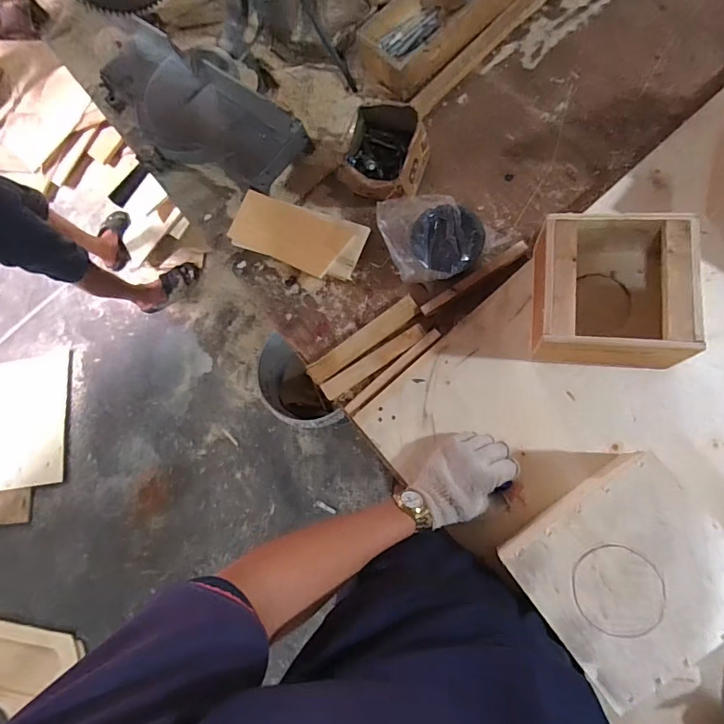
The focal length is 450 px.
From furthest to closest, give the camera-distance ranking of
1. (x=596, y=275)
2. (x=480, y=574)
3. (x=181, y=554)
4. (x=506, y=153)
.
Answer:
(x=181, y=554)
(x=506, y=153)
(x=596, y=275)
(x=480, y=574)

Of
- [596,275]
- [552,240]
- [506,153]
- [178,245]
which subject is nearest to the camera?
[552,240]

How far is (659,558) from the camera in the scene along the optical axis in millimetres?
454

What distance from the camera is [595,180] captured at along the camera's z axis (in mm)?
690

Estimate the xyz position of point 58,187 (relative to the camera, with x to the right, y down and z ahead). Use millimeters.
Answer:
(-1161, -668, 1709)

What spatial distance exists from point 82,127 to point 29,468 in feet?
4.143

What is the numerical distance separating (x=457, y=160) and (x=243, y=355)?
1.045m

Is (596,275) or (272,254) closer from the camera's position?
(596,275)

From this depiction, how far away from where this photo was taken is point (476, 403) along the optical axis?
623 millimetres

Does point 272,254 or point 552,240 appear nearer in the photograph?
point 552,240

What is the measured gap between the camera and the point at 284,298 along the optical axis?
0.757m

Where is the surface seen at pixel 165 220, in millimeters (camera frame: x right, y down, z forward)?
(-695, -498, 1578)

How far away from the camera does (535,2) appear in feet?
2.520

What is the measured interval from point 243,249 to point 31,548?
4.771 ft

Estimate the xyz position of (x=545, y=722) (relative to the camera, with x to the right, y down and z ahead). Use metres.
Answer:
(0.127, 0.250, 0.310)

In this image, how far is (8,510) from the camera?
155.2 cm

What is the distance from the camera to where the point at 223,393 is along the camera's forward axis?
1545 millimetres

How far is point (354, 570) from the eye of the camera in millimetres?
469

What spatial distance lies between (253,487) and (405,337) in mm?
987

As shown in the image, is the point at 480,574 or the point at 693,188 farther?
the point at 693,188

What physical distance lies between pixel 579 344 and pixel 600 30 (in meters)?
0.590

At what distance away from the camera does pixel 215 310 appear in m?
1.607

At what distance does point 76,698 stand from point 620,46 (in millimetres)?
1021
